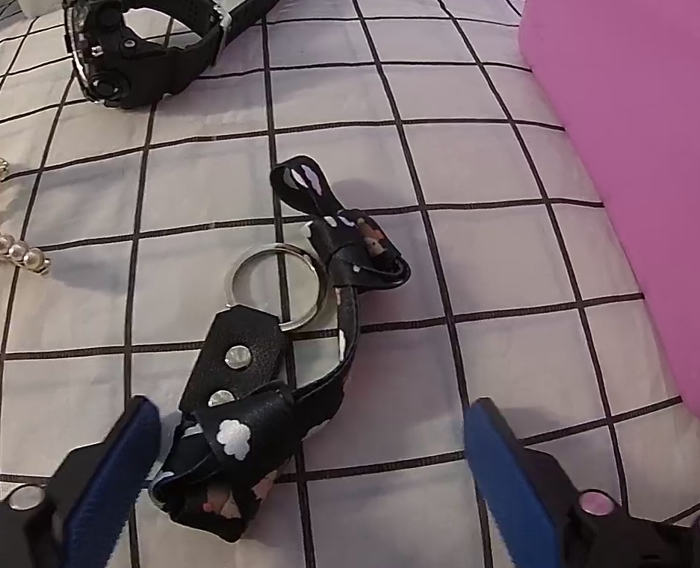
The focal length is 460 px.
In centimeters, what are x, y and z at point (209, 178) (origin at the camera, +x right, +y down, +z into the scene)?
(-4.6, -3.5, 14.6)

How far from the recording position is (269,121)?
0.522 ft

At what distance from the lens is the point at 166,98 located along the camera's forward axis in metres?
0.16

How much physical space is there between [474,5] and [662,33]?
143 millimetres

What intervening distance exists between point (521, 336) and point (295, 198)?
7.8 cm

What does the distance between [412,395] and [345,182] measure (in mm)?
71

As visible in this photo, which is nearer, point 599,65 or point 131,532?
point 131,532

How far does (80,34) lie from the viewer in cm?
12.4

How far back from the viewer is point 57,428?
0.347 feet

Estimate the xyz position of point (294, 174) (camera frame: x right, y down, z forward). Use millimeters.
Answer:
(-16, -32, 132)

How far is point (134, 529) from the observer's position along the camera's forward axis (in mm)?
97

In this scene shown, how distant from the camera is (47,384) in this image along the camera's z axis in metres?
0.11

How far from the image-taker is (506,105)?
0.566ft

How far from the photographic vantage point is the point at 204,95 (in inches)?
6.48

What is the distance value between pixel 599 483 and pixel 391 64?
17.3 cm

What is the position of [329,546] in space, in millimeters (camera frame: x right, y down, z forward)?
(-4, 65, 101)

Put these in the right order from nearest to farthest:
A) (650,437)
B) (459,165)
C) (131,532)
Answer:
1. (131,532)
2. (650,437)
3. (459,165)

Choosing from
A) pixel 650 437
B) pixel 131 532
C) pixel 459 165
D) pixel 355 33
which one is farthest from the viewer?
pixel 355 33

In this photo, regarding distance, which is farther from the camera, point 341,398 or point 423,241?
point 423,241

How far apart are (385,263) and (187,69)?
0.11 m

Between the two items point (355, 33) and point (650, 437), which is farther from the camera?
point (355, 33)

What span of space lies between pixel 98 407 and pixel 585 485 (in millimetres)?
139

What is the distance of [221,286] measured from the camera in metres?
0.13
